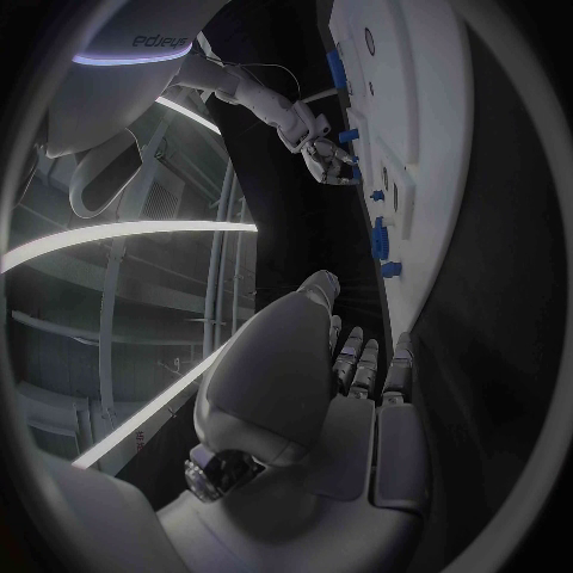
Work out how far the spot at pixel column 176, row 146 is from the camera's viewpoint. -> roughly 6.3 feet
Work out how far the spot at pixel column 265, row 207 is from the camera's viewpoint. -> roughly 4.8 feet
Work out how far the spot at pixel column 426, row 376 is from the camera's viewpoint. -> roughly 0.3 feet
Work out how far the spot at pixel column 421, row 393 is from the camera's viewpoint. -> roughly 0.3 feet
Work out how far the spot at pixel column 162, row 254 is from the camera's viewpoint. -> roughly 6.0 feet
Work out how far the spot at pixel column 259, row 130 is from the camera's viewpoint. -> roughly 3.7 feet
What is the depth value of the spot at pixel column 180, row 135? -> roughly 6.4 feet
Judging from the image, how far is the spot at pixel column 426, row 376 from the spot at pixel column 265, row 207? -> roughly 5.1 feet
